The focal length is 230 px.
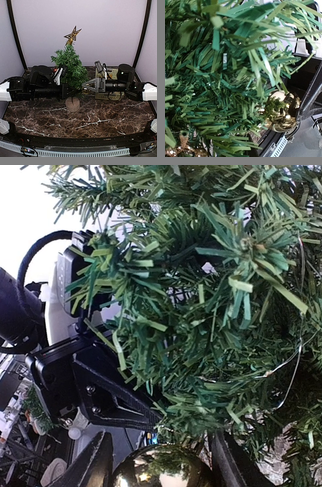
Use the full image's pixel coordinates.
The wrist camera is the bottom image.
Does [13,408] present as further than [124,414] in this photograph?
Yes

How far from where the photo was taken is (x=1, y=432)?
8.676 feet

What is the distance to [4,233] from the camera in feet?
1.817

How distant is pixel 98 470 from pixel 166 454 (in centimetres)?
2.7

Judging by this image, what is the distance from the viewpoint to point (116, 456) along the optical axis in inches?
22.91

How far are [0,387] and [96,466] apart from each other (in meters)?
1.018

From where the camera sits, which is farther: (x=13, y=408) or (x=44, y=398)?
(x=13, y=408)

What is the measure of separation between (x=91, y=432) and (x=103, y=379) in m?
0.772

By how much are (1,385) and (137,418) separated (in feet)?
3.184

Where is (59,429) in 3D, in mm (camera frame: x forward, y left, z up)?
(786, 399, -409)

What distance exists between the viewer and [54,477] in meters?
1.034

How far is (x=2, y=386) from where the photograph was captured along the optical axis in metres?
0.815

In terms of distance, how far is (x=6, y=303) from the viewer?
0.580ft

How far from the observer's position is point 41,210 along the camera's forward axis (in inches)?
21.81

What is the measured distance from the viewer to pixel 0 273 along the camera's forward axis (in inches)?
6.76

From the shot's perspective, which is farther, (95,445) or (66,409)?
(66,409)

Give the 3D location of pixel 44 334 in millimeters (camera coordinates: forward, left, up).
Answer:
(205, 114, -8)
